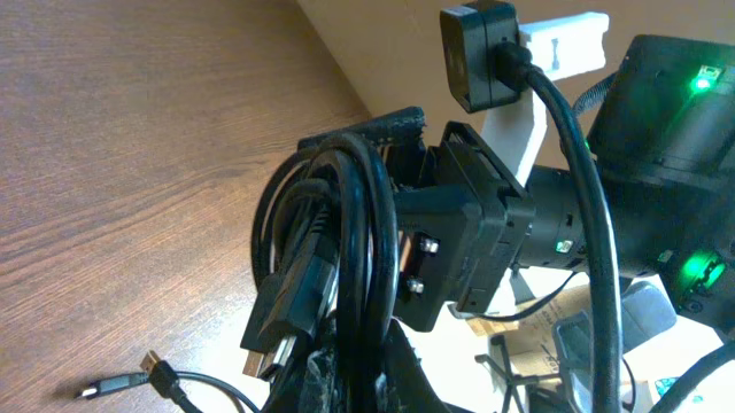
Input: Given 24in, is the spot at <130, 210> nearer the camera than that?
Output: yes
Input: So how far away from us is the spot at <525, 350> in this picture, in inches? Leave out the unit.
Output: 93.7
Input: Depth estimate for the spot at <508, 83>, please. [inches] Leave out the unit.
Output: 6.0
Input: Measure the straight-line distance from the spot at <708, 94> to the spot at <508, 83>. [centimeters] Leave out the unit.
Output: 9.3
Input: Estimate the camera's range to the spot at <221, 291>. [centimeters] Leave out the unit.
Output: 39.6
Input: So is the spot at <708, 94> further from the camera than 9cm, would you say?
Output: yes
